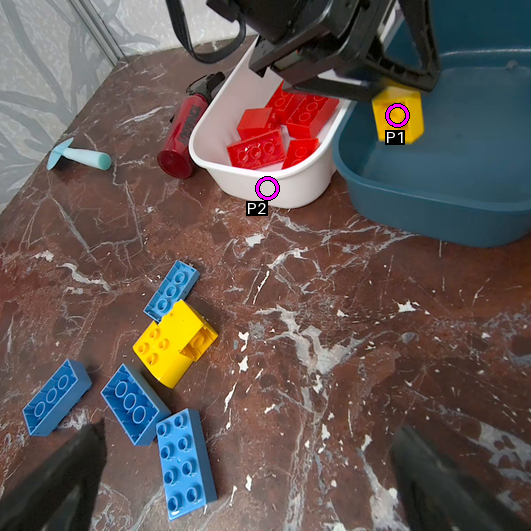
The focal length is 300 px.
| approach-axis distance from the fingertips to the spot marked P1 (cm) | 20 |
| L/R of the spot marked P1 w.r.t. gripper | right |
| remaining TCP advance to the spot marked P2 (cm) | 23 |
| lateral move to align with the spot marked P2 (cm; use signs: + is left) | -3 |
